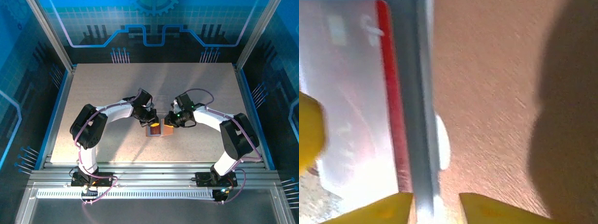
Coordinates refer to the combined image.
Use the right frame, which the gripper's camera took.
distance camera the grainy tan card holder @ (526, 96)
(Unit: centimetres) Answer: ~11.3 centimetres
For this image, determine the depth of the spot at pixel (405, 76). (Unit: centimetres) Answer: ~12.7 centimetres
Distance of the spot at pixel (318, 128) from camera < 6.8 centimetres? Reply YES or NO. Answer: NO
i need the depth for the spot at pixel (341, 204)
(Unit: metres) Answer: ~0.206 metres
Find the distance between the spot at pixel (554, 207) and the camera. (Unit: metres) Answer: ~0.122 metres
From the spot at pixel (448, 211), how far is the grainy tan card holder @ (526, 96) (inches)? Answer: ~2.4 inches
